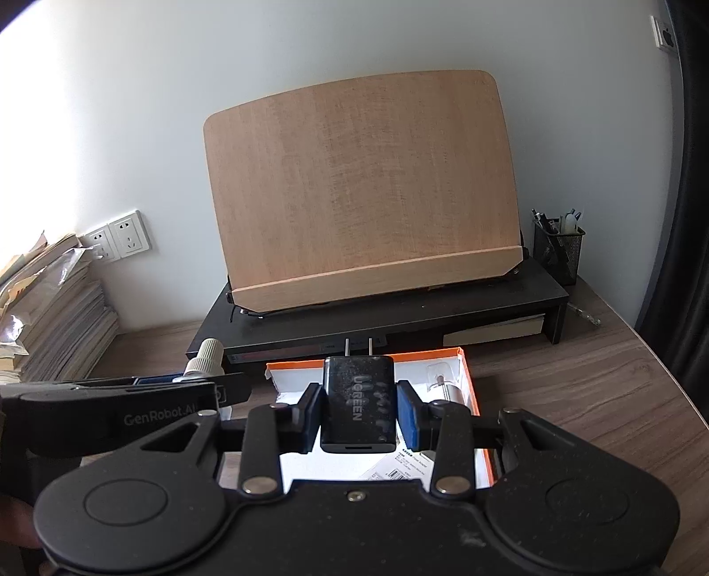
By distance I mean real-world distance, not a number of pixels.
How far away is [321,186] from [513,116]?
340mm

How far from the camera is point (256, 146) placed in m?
0.36

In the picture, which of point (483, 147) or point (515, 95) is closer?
point (483, 147)

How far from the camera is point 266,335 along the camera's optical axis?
1.280 ft

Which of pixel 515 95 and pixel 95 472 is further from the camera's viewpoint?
pixel 515 95

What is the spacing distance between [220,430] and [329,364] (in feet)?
0.22

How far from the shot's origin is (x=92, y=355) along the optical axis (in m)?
0.53

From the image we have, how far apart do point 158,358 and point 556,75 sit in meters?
0.86

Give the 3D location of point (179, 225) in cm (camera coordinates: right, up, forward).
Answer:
(-31.6, 15.1, 51.7)

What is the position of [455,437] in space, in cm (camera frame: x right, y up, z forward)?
(2.4, -3.1, 7.4)

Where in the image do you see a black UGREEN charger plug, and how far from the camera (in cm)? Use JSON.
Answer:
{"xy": [358, 406], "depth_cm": 12.9}

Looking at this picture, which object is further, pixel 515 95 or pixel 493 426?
pixel 515 95

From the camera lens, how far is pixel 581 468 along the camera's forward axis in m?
0.05

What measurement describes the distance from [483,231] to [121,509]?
0.42 m

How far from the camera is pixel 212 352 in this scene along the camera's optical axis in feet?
0.70

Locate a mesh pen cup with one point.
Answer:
(559,253)

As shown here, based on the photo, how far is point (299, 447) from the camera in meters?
0.10

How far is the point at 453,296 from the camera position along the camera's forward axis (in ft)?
1.27

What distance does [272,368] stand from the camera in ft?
1.26
